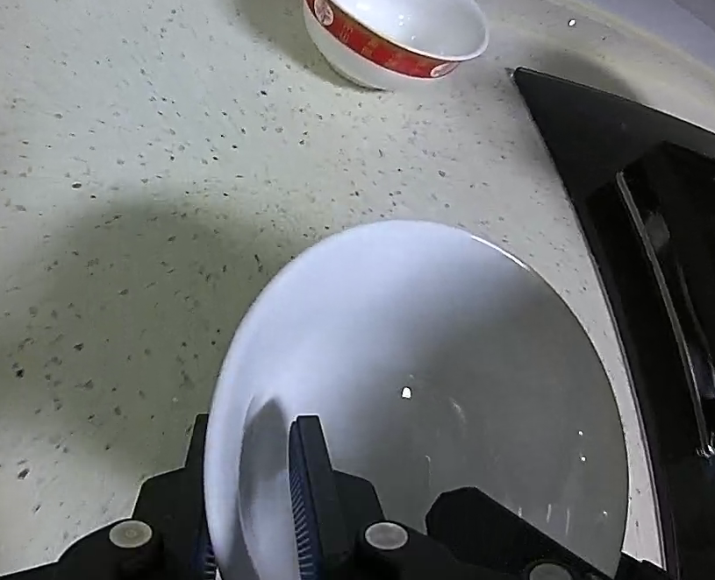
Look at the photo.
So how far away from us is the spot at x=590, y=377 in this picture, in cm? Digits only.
13.4
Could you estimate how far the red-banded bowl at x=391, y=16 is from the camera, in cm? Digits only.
29.4
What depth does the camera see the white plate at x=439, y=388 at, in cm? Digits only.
15.0
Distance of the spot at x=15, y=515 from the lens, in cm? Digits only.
14.3
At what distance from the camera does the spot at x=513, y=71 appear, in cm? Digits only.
36.8
